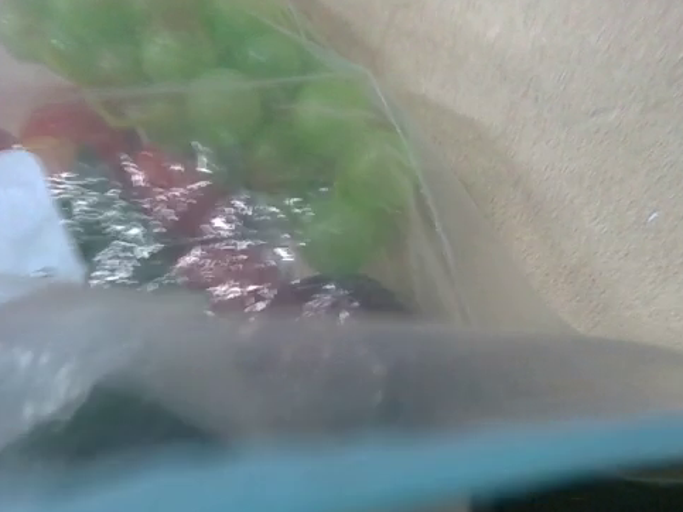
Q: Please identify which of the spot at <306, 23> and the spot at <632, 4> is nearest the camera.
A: The spot at <632, 4>.
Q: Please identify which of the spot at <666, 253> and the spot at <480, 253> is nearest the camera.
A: The spot at <666, 253>.
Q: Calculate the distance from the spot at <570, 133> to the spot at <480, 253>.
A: 0.038 m.
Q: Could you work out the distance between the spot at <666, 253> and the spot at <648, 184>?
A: 0.017 m.
